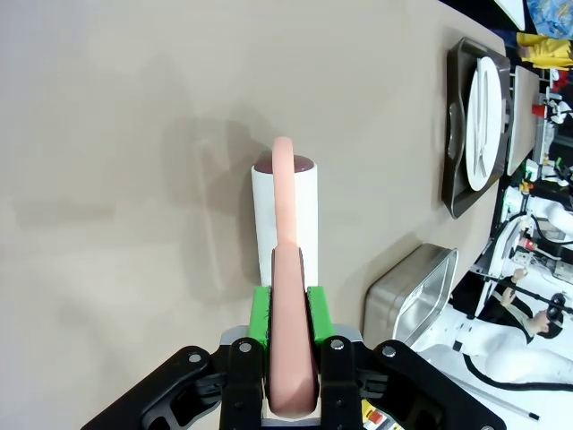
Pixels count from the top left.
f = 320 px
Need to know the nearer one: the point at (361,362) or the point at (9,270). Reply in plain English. The point at (361,362) is in front.
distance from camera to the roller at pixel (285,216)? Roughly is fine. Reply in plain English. Around 18 centimetres.
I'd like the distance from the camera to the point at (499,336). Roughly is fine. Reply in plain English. 74 centimetres.
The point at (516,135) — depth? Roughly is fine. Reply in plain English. About 140 centimetres from the camera.
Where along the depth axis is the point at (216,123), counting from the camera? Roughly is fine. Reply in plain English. I'd say 20 centimetres.
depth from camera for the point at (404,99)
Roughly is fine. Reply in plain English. Its depth is about 33 centimetres.
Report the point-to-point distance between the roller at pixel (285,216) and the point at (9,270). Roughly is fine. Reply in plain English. Somewhere around 16 centimetres.
